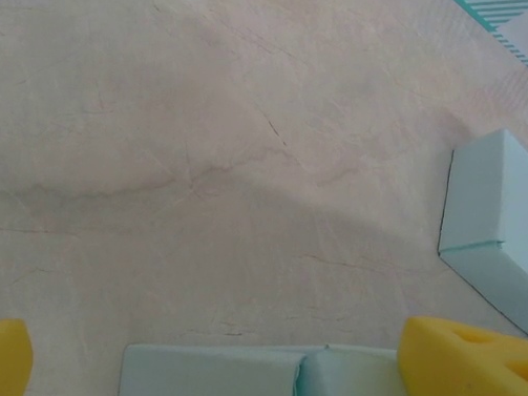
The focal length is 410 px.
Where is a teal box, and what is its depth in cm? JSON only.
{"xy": [497, 221], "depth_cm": 26.2}
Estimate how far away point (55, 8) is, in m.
0.188
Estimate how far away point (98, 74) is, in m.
0.190
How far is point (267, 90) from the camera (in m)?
0.244
